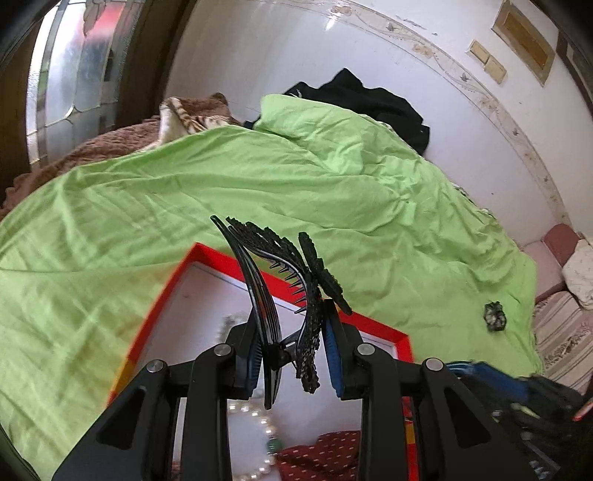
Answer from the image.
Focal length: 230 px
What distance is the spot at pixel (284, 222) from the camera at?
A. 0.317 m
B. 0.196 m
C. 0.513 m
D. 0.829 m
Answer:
A. 0.317 m
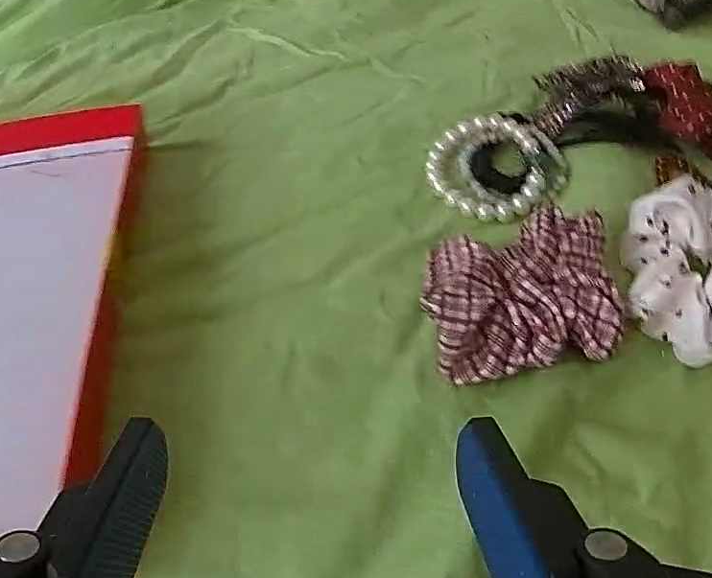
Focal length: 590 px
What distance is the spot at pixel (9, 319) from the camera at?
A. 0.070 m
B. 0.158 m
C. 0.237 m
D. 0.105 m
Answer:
C. 0.237 m
